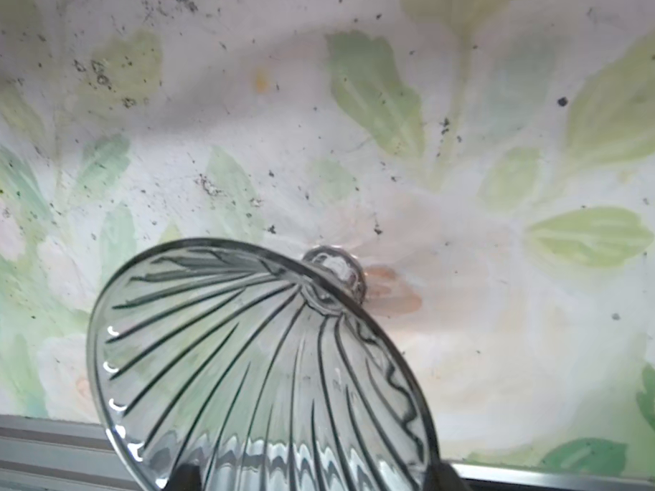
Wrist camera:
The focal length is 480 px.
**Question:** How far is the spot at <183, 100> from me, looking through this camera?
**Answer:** Somewhere near 20.3 centimeters.

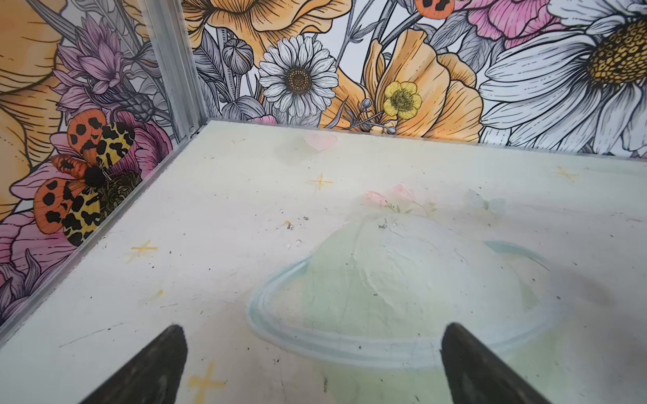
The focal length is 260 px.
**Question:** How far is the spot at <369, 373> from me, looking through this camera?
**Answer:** Somewhere near 18.5 centimeters.

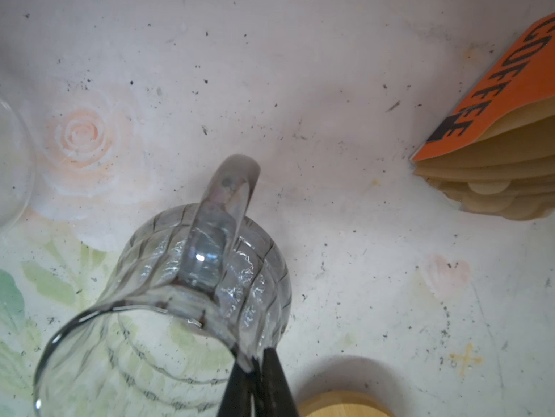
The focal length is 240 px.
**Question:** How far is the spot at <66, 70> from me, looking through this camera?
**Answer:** Somewhere near 16.2 centimeters.

